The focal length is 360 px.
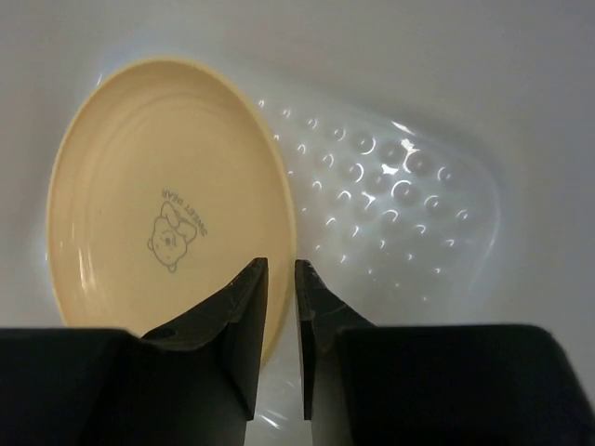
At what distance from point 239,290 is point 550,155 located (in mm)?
183

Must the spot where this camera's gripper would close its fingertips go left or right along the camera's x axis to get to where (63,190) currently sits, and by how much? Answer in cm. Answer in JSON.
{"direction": "left", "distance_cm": 13.2}

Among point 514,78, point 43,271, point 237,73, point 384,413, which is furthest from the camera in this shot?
point 43,271

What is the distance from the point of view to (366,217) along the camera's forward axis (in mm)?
216

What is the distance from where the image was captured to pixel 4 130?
24.0 cm

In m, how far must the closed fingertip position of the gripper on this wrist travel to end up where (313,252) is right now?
0.077

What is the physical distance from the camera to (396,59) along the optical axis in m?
0.211

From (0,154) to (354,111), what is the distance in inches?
9.25

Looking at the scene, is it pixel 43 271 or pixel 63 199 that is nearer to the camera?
pixel 63 199

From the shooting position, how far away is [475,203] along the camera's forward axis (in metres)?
0.200

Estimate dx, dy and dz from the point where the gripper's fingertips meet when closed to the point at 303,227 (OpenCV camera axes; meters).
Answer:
(0.008, -0.017, 0.077)

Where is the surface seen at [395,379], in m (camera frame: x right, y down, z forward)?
(0.008, 0.013, 0.031)

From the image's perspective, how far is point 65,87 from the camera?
24.7 cm

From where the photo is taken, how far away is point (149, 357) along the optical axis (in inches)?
1.50

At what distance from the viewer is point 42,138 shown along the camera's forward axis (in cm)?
25.0

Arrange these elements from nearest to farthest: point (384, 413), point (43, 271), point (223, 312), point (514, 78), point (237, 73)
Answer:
1. point (384, 413)
2. point (223, 312)
3. point (514, 78)
4. point (237, 73)
5. point (43, 271)

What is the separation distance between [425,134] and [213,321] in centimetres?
16.8

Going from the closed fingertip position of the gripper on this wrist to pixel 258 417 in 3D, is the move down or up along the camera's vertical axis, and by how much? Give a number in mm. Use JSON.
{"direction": "down", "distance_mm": 107}

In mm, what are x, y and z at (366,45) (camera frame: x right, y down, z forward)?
(40, -108, 215)

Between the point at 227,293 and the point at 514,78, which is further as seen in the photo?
the point at 514,78

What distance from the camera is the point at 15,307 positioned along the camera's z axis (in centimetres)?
27.2

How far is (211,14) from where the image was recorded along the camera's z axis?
0.236 m

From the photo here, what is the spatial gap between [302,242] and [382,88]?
103mm

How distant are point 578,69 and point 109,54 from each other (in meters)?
0.281

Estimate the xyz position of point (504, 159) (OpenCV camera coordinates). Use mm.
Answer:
(112, -38, 197)

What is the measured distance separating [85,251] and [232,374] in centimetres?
18.5

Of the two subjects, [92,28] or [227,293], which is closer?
[227,293]
